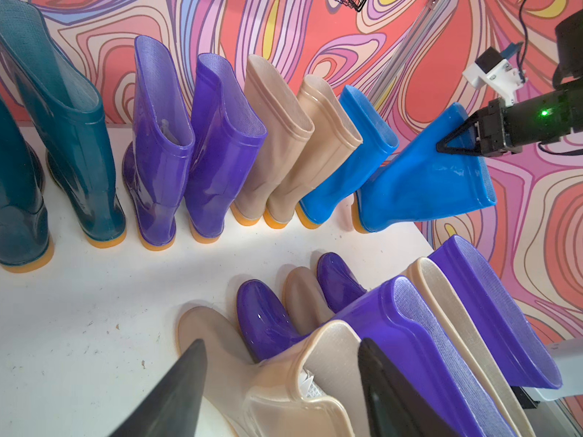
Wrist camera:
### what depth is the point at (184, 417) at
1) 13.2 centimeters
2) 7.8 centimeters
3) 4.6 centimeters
2

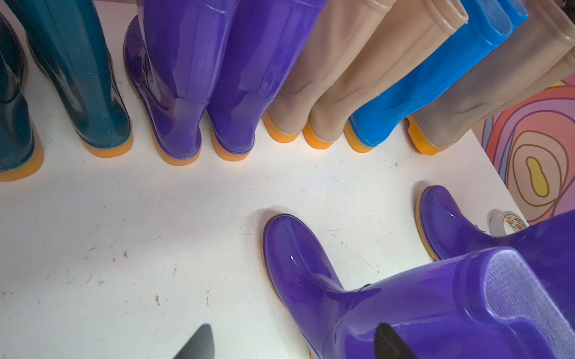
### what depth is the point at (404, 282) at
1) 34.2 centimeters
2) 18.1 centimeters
2

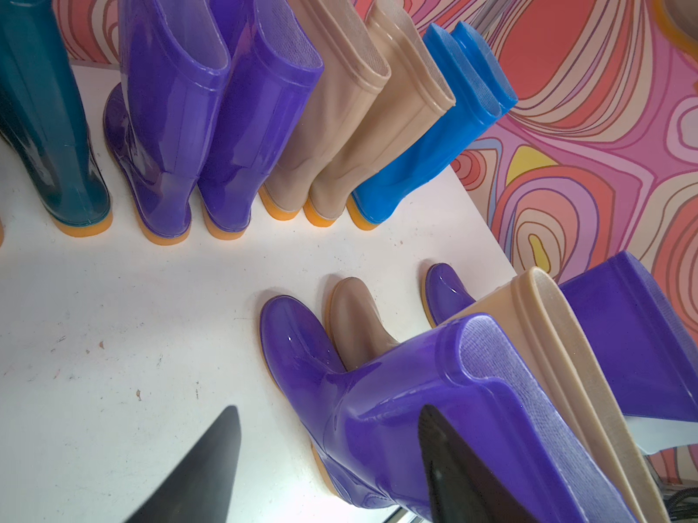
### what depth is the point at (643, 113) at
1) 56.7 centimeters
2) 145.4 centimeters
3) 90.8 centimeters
1

